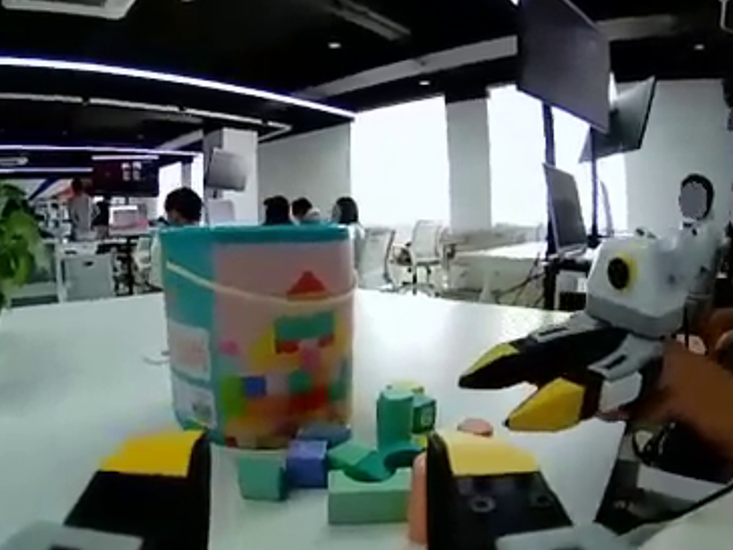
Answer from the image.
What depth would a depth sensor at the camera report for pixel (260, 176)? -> 6.23 meters.
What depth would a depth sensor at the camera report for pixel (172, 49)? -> 3.52 meters.
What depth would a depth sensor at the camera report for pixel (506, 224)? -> 4.76 meters.
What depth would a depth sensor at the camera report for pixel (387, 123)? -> 5.45 meters.
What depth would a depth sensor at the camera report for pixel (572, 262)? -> 1.05 meters.
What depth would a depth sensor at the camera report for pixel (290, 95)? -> 5.04 meters.
